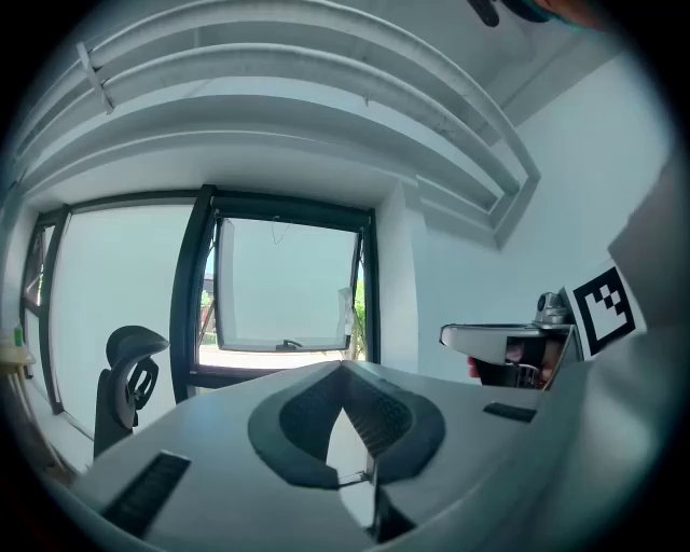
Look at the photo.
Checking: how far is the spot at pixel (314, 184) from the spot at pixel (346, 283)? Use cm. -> 58.6 cm
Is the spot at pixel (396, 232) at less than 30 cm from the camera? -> no
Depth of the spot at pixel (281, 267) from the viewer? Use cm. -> 87.6 cm
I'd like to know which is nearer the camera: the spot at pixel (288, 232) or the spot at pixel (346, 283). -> the spot at pixel (288, 232)
